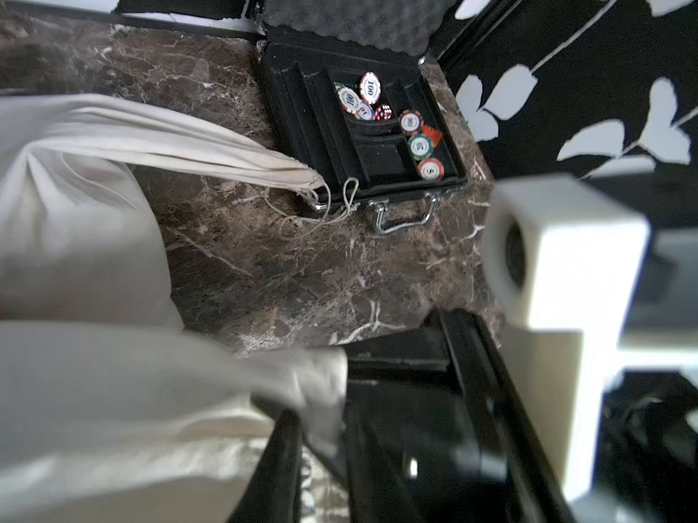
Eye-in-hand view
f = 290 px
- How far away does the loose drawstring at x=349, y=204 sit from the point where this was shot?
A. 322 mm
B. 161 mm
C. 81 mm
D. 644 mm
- A.
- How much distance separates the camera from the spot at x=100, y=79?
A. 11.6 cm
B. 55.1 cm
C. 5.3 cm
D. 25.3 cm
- D.
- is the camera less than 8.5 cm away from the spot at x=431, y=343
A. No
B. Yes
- A.
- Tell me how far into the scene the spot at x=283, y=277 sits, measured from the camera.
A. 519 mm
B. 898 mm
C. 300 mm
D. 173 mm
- C.
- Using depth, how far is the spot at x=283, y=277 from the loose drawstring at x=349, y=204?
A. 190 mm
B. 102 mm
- B.
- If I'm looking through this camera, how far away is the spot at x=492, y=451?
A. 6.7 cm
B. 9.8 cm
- B.
